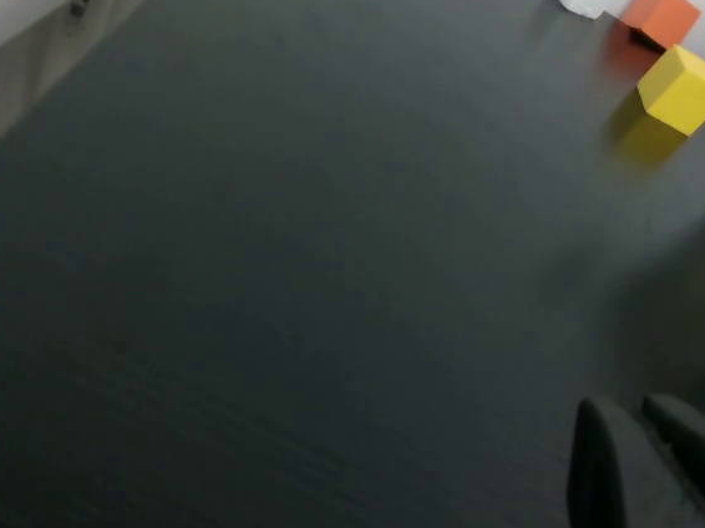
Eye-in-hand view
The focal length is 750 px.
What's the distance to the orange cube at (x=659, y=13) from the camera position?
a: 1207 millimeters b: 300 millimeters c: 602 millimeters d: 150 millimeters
c
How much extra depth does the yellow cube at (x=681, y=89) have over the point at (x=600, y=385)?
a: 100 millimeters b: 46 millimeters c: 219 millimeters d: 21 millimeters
c
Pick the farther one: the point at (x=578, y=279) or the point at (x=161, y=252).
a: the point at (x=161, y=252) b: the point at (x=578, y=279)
b
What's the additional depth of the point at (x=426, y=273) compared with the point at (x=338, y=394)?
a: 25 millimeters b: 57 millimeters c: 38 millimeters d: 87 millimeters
b
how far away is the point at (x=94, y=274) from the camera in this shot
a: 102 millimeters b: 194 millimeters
b
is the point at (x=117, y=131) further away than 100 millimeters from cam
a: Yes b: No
a
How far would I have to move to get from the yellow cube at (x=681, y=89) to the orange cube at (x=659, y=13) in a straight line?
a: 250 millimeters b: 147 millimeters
b
